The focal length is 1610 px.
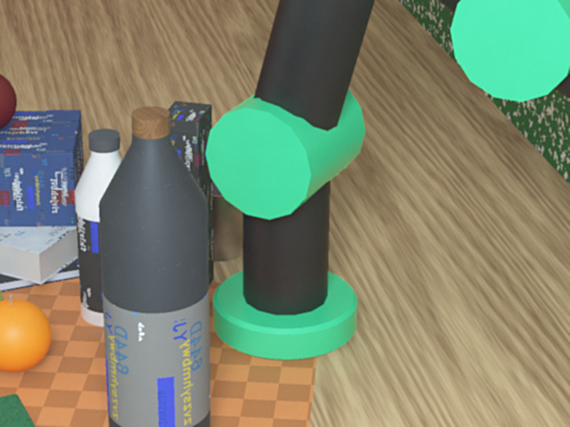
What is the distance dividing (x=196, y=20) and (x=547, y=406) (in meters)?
1.139

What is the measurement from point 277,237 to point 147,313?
0.790 ft

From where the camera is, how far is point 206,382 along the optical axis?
1356 millimetres

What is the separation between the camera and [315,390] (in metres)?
1.484

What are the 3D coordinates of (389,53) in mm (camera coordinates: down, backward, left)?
(-230, -2308, -150)

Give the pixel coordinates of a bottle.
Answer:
[155, 284]

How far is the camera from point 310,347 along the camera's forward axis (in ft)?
5.000

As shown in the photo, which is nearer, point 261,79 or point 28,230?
point 261,79

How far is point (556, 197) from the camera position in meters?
1.869

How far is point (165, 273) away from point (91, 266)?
29.6 centimetres

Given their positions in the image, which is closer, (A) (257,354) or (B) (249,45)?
(A) (257,354)

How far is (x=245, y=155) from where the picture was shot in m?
1.460

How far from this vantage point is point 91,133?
1531 millimetres

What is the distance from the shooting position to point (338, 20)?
139.3cm

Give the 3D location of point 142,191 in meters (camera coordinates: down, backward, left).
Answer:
(-0.017, -1.261, 0.111)

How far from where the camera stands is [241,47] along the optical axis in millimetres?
2326

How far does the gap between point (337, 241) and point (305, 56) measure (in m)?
0.390

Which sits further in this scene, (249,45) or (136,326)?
(249,45)
